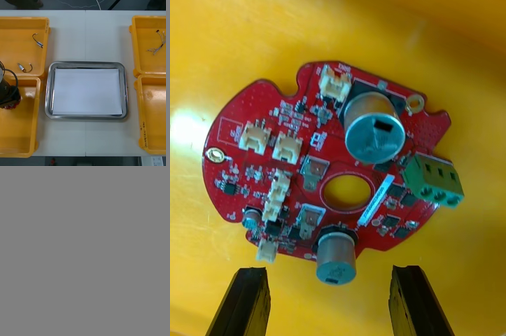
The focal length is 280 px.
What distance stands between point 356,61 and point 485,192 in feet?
0.232

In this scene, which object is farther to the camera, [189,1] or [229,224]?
[229,224]

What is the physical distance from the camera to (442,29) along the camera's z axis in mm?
77

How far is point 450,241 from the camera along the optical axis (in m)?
0.124

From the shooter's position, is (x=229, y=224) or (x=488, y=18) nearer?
(x=488, y=18)

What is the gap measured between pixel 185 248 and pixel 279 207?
0.080 metres

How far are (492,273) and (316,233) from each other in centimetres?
8.5

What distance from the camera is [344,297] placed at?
15.6 centimetres

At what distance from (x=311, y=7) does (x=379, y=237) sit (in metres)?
0.094

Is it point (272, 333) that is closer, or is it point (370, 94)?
point (370, 94)

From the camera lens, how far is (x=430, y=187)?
0.088 m

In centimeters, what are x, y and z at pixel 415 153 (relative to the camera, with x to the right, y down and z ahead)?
(2.7, -0.5, 9.6)

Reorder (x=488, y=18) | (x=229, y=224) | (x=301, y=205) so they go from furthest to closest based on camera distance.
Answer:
(x=229, y=224)
(x=301, y=205)
(x=488, y=18)

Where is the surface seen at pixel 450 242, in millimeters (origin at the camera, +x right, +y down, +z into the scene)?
(49, 33, 125)

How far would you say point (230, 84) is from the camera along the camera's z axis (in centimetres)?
9.3

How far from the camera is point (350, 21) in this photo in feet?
0.257

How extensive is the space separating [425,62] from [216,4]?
67 millimetres

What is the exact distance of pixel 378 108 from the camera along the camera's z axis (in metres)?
0.072

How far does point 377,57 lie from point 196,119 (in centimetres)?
7.1

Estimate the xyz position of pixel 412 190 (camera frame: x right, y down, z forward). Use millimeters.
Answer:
(25, 7, 93)

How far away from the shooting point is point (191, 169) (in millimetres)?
116

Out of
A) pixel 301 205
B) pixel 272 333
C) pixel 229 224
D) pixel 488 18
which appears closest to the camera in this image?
pixel 488 18

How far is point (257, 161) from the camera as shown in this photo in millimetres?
97
